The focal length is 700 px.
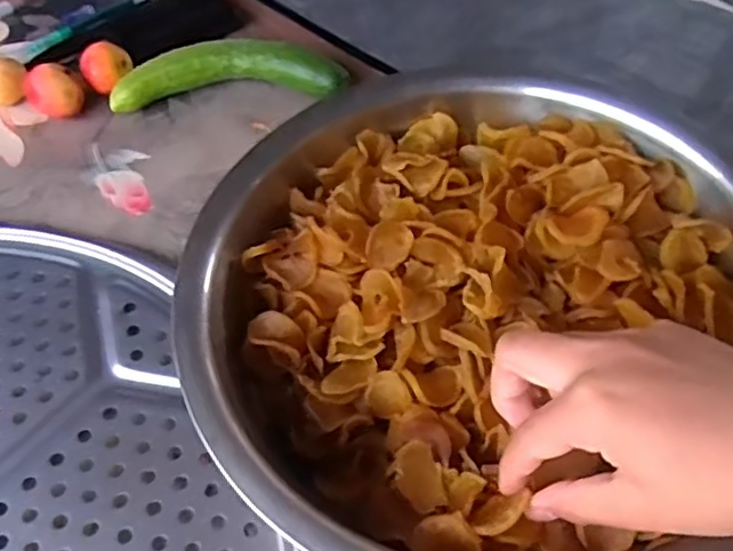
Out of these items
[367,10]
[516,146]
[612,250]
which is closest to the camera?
[612,250]

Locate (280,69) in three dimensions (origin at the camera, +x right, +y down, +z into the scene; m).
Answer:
(-0.067, -0.161, 0.543)

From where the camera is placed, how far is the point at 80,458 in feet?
1.263

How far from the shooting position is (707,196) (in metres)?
0.386

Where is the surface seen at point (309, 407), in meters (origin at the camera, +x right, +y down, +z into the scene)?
(-0.027, 0.064, 0.337)

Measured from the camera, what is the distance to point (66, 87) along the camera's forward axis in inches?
21.14

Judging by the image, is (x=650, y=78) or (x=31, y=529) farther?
(x=650, y=78)

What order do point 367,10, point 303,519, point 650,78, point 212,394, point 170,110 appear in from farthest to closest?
point 650,78, point 367,10, point 170,110, point 212,394, point 303,519

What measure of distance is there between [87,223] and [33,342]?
0.333 ft

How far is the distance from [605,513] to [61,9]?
2.061 ft

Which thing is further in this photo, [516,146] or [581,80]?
[581,80]

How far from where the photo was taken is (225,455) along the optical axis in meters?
0.293

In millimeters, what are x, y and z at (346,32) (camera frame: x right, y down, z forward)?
(-47, -575, 1650)

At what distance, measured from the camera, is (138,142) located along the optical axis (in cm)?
54.2

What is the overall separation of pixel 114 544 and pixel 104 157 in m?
0.297

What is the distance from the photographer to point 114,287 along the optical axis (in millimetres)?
449

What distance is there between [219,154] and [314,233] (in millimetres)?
189

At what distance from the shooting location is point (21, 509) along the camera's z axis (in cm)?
36.8

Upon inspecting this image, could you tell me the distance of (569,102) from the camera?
1.361ft

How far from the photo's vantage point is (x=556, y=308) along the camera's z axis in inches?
14.81

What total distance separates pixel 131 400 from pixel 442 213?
0.209m

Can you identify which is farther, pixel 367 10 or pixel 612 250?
pixel 367 10

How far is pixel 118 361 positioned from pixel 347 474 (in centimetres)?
16.8
